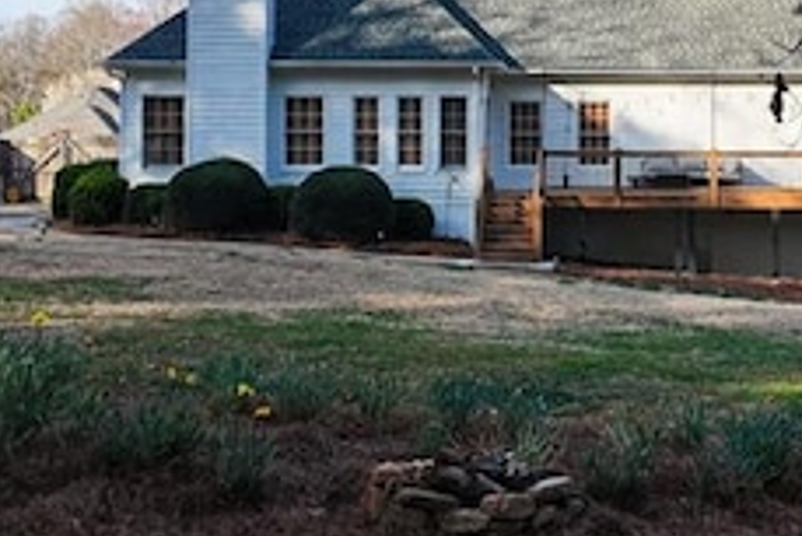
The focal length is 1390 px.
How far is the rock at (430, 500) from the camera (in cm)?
457.8
